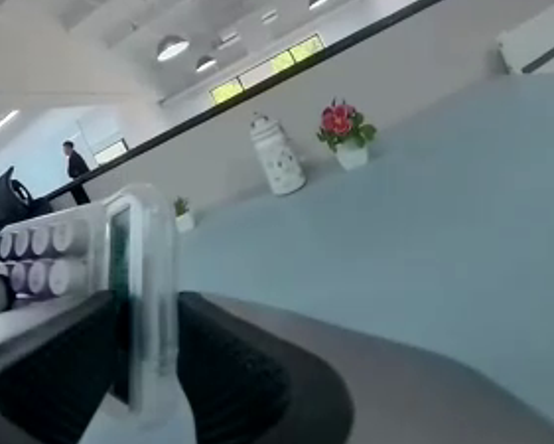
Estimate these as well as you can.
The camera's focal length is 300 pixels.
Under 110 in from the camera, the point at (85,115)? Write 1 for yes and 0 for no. 0
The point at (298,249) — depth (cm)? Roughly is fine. Approx. 49 cm
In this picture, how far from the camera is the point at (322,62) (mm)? Approx. 724 mm
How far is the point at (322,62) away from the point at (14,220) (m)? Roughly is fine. Approx. 1.08 m
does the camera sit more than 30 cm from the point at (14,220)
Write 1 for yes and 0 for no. 1
